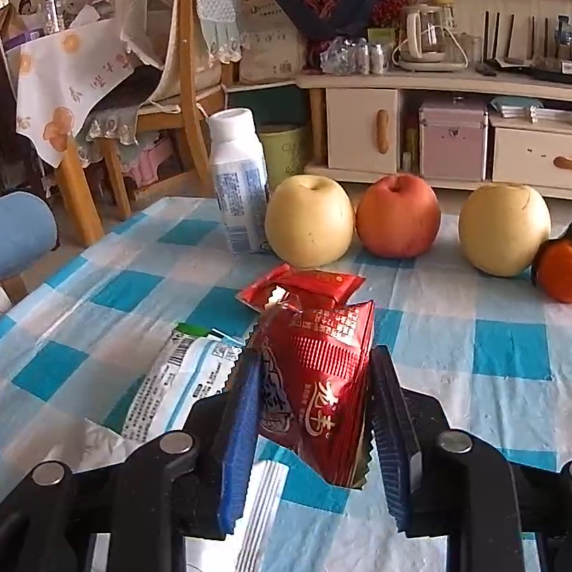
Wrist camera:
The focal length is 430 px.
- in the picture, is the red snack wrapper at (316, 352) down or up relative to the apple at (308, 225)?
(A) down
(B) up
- (A)
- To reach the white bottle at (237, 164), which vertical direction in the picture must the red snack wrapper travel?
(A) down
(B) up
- (B)
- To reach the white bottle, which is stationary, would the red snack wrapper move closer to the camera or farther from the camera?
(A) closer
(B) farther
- (B)
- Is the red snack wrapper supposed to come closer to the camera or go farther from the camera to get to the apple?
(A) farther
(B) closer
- (A)
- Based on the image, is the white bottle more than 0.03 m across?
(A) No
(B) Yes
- (B)
